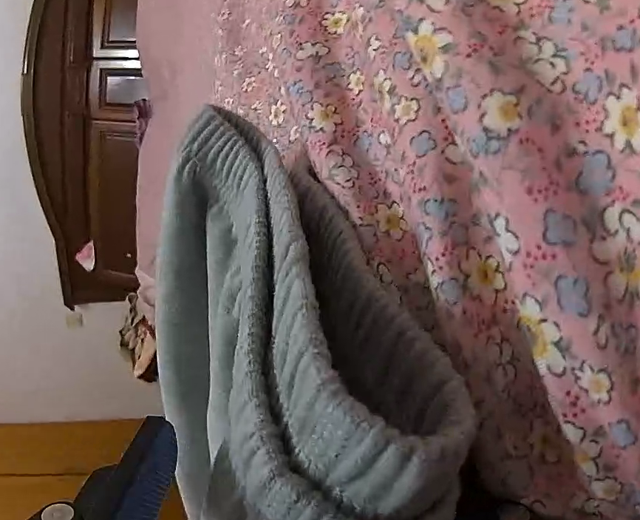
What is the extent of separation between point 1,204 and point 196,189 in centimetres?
223.5

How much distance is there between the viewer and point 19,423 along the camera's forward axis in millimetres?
2321

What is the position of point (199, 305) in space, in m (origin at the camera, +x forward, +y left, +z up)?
(0.136, 0.037, -0.014)

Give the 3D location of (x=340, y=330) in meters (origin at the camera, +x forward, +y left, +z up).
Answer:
(0.104, -0.005, -0.016)

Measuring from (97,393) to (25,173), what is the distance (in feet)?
4.633

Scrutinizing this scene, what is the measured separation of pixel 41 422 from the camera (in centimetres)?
238.2

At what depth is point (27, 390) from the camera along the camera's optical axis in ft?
7.426

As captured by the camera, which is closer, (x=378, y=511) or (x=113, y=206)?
(x=378, y=511)

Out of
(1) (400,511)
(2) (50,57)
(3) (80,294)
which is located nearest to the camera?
(1) (400,511)

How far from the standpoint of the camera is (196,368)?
137mm

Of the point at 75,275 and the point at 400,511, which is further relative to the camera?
the point at 75,275

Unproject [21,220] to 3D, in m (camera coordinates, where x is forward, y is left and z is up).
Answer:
(1.866, 1.429, 0.230)

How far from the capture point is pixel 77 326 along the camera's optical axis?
223.9cm

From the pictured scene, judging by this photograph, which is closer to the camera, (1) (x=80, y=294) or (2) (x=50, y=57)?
(2) (x=50, y=57)

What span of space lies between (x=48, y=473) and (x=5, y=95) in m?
2.007

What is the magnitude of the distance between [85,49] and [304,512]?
6.629 feet

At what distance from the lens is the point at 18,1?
1402mm

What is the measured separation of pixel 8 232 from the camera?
1.861m

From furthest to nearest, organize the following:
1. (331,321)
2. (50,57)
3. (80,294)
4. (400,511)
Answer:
(80,294)
(50,57)
(331,321)
(400,511)

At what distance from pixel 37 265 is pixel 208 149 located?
7.647ft

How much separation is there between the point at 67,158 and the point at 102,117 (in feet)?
0.811

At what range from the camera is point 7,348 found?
6.906ft

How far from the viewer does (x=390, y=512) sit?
7.6cm
